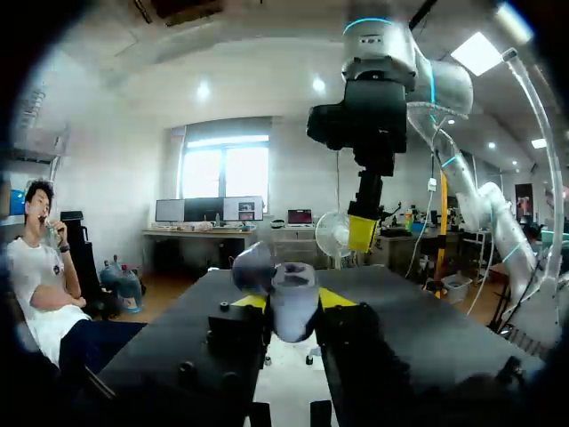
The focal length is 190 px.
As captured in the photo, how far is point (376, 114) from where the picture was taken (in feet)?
0.46

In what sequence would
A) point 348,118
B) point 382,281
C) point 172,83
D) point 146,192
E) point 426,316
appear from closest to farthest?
point 348,118, point 426,316, point 382,281, point 172,83, point 146,192

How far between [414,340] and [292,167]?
2.77 metres

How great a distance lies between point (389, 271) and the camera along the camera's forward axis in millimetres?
609

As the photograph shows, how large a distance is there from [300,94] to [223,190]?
1860mm

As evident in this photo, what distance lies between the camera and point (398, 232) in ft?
4.93

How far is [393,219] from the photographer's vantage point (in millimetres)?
2503

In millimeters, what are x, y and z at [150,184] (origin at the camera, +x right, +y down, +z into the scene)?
(-2227, -518, 2280)

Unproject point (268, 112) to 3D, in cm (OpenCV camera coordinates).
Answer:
(-37.4, -164.2, 258.2)

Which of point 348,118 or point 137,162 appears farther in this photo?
point 137,162

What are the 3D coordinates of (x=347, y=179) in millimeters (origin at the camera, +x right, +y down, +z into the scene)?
(865, -612, 2855)

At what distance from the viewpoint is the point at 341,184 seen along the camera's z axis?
2.85 m

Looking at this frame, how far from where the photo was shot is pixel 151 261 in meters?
2.27

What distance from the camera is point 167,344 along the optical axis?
21.3cm

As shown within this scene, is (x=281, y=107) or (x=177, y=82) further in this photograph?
(x=281, y=107)

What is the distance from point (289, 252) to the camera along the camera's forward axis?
94.65 inches

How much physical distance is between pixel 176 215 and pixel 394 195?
349.2cm

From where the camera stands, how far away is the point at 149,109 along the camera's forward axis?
1.83 metres

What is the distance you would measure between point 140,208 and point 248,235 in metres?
1.75

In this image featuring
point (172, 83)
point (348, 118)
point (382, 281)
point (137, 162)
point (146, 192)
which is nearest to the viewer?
point (348, 118)

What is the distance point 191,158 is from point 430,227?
3917 millimetres

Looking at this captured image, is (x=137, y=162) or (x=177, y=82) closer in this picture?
(x=177, y=82)

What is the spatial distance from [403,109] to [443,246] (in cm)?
99.2
